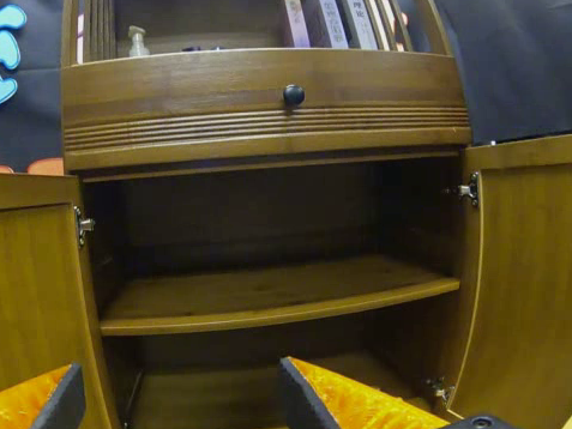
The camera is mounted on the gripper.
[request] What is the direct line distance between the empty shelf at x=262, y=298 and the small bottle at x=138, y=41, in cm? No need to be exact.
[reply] My estimate is 65 cm.
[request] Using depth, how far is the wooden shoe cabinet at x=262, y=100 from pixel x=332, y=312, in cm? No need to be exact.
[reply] Approximately 32 cm.
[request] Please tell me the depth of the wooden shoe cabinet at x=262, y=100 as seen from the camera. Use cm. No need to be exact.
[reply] It's roughly 45 cm from the lens.
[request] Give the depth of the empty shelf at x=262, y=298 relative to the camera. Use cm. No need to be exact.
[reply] Maybe 57 cm.
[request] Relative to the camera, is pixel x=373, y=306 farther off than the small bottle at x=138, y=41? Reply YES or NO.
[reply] NO.
